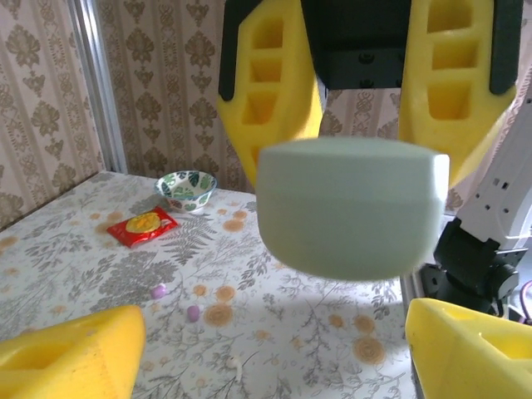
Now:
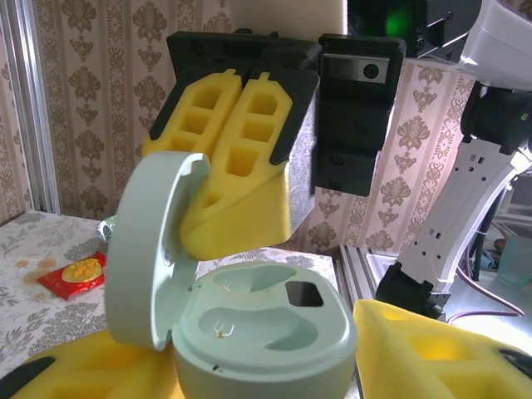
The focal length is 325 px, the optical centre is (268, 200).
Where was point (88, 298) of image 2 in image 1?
[148, 247]
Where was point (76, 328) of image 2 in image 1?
[138, 273]
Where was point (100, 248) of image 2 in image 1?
[160, 203]
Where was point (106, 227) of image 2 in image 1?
[164, 184]
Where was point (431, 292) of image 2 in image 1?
[498, 251]
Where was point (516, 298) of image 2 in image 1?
out of view
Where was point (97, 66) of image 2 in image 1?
[150, 26]
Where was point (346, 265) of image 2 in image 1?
hidden
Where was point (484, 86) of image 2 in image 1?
out of view
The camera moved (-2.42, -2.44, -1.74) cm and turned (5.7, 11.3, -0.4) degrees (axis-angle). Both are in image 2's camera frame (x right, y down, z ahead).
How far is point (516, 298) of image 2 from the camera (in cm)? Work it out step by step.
In image 1: out of view, so can't triangulate
Depth by eye ~ 67.8 cm
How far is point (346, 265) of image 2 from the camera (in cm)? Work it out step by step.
In image 1: hidden, so can't triangulate
Depth by eye ~ 71.3 cm
